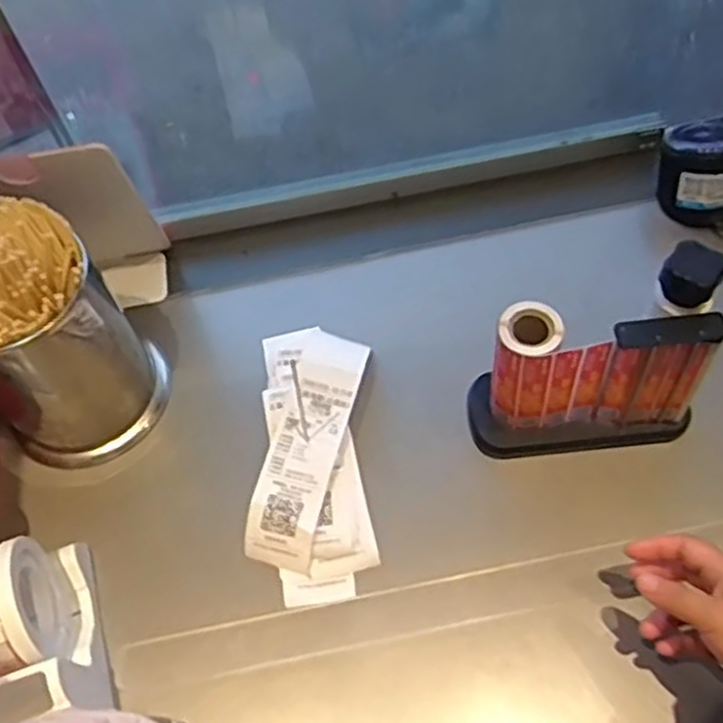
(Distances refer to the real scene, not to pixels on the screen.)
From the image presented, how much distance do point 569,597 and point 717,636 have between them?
14.8 centimetres

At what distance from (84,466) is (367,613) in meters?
0.286

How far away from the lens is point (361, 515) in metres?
0.606

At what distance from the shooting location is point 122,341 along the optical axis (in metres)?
0.629

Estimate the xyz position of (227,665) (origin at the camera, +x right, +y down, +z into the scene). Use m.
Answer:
(-0.100, 0.228, 0.567)

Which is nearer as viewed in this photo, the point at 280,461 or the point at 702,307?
the point at 702,307

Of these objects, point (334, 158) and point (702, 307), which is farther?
point (334, 158)

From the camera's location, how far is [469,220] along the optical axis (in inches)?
31.68

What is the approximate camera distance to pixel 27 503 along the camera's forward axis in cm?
65.1

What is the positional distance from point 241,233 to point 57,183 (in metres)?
0.214

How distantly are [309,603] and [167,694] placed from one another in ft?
0.398

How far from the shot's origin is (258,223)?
0.789 meters

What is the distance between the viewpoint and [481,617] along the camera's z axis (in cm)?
56.7

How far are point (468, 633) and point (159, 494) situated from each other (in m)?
0.282

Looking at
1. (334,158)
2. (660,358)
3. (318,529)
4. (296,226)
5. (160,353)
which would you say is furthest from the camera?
(334,158)

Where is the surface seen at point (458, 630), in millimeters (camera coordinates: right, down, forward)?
(71, 199, 554)

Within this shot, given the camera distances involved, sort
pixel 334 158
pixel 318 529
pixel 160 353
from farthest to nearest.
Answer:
pixel 334 158 > pixel 160 353 > pixel 318 529

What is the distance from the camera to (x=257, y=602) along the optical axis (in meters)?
0.584

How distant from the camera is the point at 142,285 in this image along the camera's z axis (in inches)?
29.65

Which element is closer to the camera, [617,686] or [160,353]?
[617,686]

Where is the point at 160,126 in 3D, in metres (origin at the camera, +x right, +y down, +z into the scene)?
(-0.684, -0.800, 2.644)

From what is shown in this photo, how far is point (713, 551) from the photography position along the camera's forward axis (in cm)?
47.2

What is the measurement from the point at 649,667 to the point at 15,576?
0.446 m
